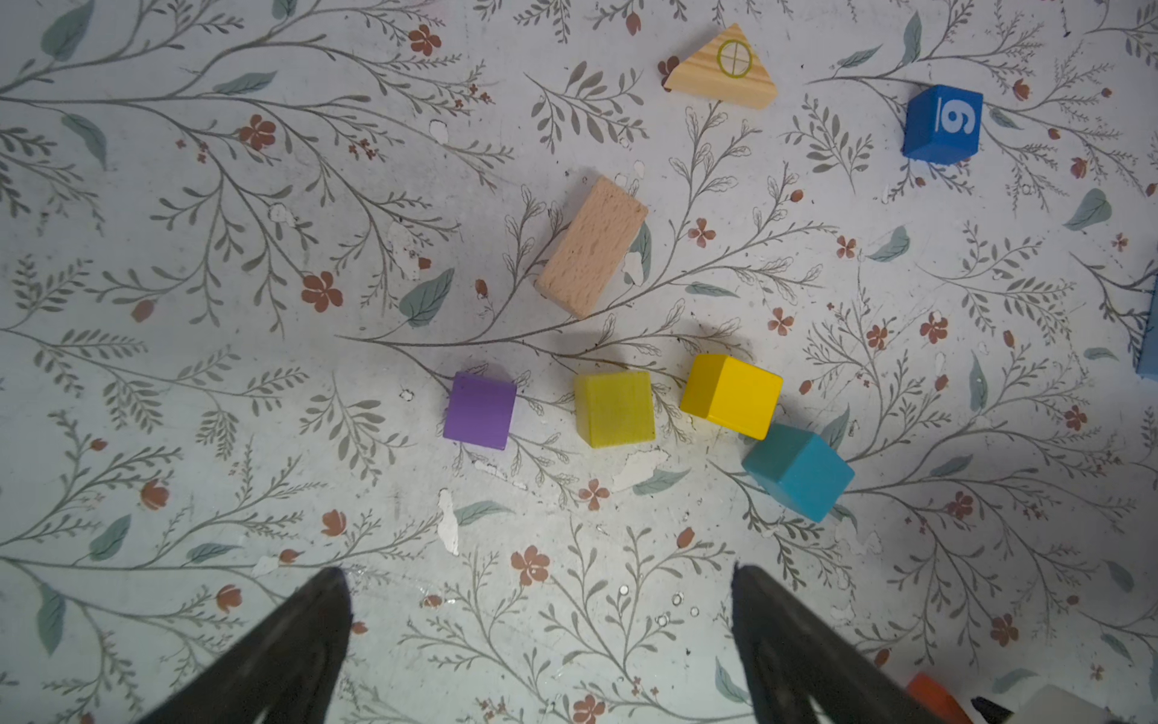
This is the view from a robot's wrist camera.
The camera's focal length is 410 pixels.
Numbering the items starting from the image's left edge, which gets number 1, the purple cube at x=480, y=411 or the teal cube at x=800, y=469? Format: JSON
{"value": "the purple cube"}
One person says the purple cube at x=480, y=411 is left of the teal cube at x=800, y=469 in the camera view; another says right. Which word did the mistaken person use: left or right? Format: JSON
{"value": "right"}
